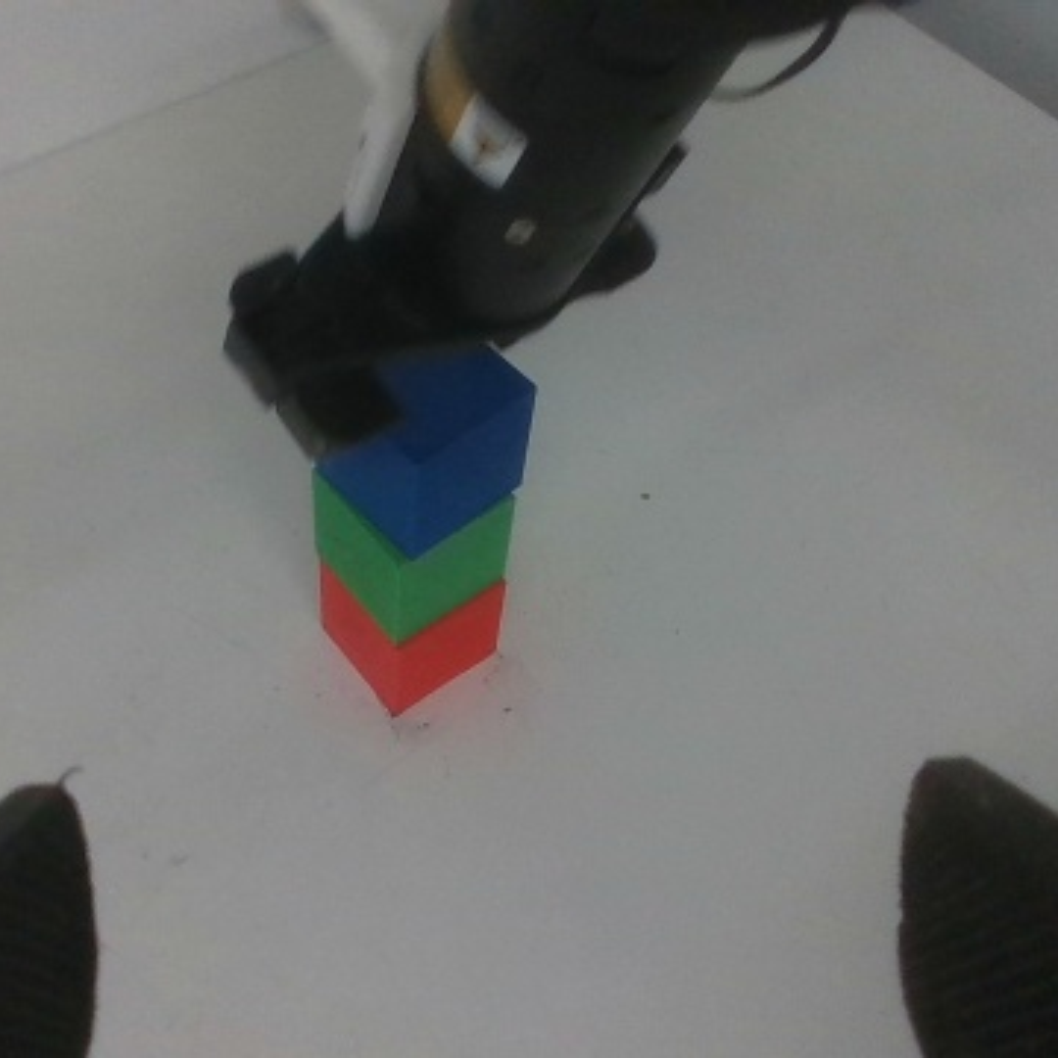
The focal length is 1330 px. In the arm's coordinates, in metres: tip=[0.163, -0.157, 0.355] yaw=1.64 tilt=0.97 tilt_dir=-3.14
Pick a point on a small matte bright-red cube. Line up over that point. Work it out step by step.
Small matte bright-red cube: at (409, 665)
Spot straight below the gripper: below the image
Offset right in the image ≈ 0.008 m
Offset up in the image ≈ 0.194 m
Image right, in the arm's axes = (cos(yaw), sin(yaw)) = (cos(1.64), sin(1.64)) = (-0.069, 0.998)
Image up, in the arm's axes = (-sin(yaw), cos(yaw)) = (-0.998, -0.069)
Move = offset right × image right + offset up × image up = 0.008 × (-0.069, 0.998) + 0.194 × (-0.998, -0.069) = (-0.194, -0.005) m
Goal = tip + move = (0.163, -0.157) + (-0.194, -0.005) = (-0.031, -0.162) m
Distance to move = √((-0.194)² + (-0.005)²) = 0.194 m
Lined up before the move (within 0.02 m)? 0.194 ≥ 0.02, so no
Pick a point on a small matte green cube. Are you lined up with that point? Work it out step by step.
Small matte green cube: at (409, 589)
Spot straight below the gripper: below the image
Offset right in the image ≈ 0.006 m
Offset up in the image ≈ 0.195 m
Image right, in the arm's axes = (cos(yaw), sin(yaw)) = (cos(1.64), sin(1.64)) = (-0.069, 0.998)
Image up, in the arm's axes = (-sin(yaw), cos(yaw)) = (-0.998, -0.069)
Move = offset right × image right + offset up × image up = 0.006 × (-0.069, 0.998) + 0.195 × (-0.998, -0.069) = (-0.195, -0.007) m
Goal = tip + move = (0.163, -0.157) + (-0.195, -0.007) = (-0.032, -0.164) m
Distance to move = √((-0.195)² + (-0.007)²) = 0.195 m
Lined up (within 0.02 m)? 0.195 ≥ 0.02, so no
